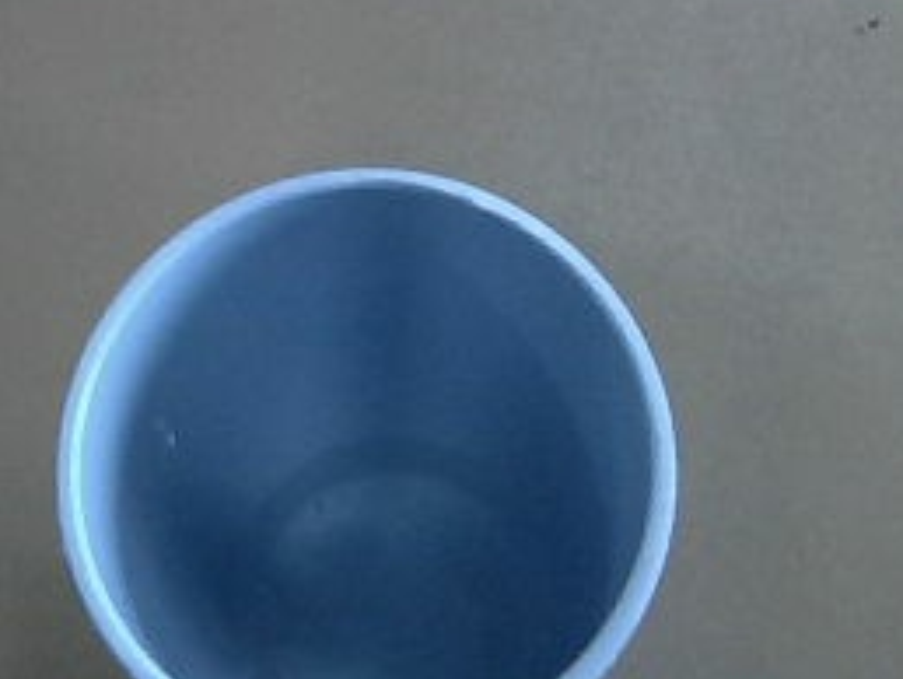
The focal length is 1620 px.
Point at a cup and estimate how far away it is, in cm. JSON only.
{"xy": [372, 474], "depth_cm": 29.8}
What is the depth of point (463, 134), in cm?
33.5
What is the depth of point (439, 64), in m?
0.343
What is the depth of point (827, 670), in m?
0.281
